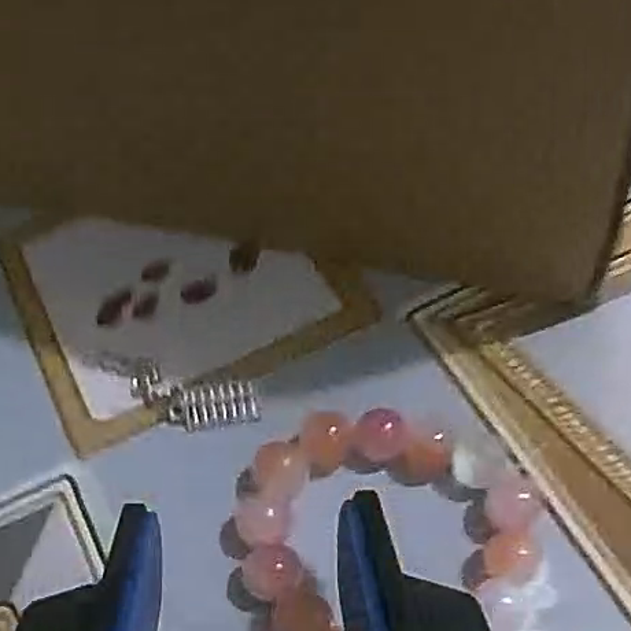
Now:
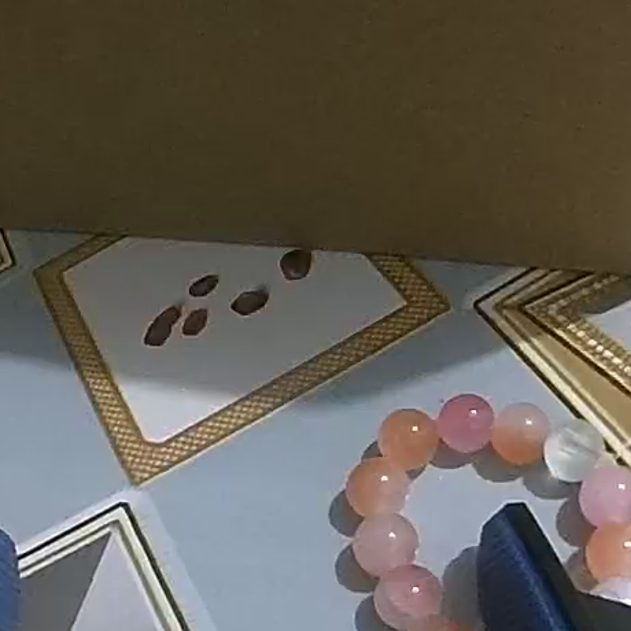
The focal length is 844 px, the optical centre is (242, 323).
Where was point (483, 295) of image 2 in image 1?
[415, 307]
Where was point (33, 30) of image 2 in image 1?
[14, 25]
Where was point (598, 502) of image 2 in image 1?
[499, 509]
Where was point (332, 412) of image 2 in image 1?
[265, 405]
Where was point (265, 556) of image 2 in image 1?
[196, 535]
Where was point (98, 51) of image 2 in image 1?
[74, 51]
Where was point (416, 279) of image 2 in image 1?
[354, 285]
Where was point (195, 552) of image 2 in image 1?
hidden
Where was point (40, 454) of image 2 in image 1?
out of view
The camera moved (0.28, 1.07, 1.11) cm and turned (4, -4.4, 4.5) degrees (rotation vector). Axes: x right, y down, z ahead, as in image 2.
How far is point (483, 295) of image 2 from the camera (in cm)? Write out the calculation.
Same point in image 1: (415, 307)
Lens distortion: too large to triangulate
Estimated depth ≈ 15.6 cm
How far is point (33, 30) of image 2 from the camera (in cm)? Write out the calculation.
Same point in image 1: (14, 25)
Lens distortion: too large to triangulate
Estimated depth ≈ 14.4 cm
